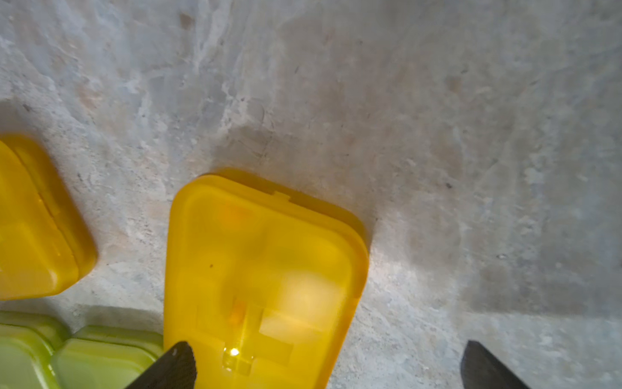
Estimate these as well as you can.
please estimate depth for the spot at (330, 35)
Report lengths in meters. About 0.088 m.
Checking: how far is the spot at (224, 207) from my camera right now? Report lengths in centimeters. About 10.1 cm.
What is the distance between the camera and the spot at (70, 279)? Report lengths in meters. About 0.142 m.
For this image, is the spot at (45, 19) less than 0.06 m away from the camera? No.
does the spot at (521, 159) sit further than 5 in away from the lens No.
